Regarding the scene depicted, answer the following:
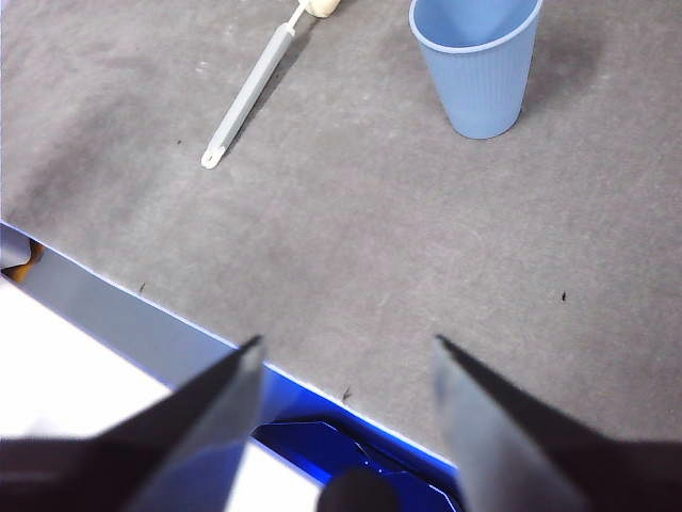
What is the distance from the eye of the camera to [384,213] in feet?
1.274

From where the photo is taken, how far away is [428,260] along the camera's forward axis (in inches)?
14.20

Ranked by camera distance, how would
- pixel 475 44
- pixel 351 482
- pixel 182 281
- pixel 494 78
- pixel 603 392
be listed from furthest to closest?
pixel 182 281, pixel 475 44, pixel 494 78, pixel 603 392, pixel 351 482

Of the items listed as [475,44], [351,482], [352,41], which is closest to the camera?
[351,482]

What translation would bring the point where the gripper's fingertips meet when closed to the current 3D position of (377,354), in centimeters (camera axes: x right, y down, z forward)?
(2.0, 4.6, 21.1)

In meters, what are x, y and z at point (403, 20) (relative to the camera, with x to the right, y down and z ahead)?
(0.052, -0.226, 0.466)

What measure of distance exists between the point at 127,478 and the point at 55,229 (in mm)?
521

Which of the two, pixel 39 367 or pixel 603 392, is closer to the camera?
pixel 603 392

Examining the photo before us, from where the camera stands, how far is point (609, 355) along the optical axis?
0.299 metres

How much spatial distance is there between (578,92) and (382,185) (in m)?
0.168

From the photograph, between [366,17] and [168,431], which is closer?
[168,431]

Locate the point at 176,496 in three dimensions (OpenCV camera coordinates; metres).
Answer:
(-0.029, 0.040, 0.080)

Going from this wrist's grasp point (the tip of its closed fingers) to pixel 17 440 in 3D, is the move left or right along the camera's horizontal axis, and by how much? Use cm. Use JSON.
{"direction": "left", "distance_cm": 3.9}

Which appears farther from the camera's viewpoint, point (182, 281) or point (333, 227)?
point (182, 281)

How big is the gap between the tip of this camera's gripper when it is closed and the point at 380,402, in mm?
213

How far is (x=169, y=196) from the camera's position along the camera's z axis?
1.545 feet

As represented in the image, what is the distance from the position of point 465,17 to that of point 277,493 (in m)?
0.358

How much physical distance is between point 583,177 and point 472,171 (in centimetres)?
7.9

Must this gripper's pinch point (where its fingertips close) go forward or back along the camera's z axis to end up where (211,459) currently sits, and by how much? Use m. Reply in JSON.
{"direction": "back", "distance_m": 0.039}

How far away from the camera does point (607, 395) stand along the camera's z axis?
0.291 meters

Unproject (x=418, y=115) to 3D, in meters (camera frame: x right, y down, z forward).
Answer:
(0.059, -0.120, 0.416)

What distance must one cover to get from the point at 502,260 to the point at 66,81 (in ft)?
1.895

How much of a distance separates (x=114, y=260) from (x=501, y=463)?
449 millimetres

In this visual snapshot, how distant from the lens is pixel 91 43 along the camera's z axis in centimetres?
62.4

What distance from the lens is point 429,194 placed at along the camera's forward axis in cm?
38.2

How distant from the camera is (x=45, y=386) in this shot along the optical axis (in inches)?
16.95

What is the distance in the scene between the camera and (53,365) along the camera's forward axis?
0.437 metres
